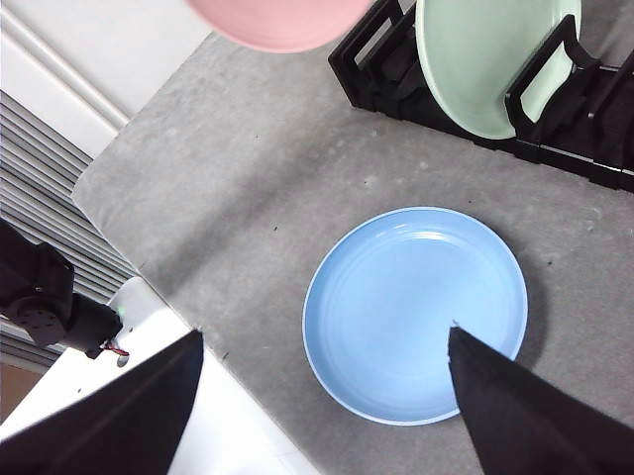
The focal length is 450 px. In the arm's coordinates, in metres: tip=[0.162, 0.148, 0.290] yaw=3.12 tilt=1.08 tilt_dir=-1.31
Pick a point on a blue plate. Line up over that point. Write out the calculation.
Blue plate: pixel (415, 312)
Going straight down, the gripper lands: below the picture
Error right in the picture ≈ -0.041 m
Error up in the picture ≈ 0.135 m
Picture right, in the arm's axes = (cos(yaw), sin(yaw)) = (cos(3.12), sin(3.12)) = (-1.000, 0.022)
Picture up, in the arm's axes = (-sin(yaw), cos(yaw)) = (-0.022, -1.000)
Move = error right × picture right + error up × picture up = -0.041 × (-1.000, 0.022) + 0.135 × (-0.022, -1.000) = (0.038, -0.136) m
Target = tip + move = (0.162, 0.148) + (0.038, -0.136) = (0.200, 0.012) m
Distance to move = √(0.038² + (-0.136)²) = 0.141 m
Lined up before the move (within 0.02 m)? 0.141 ≥ 0.02, so no
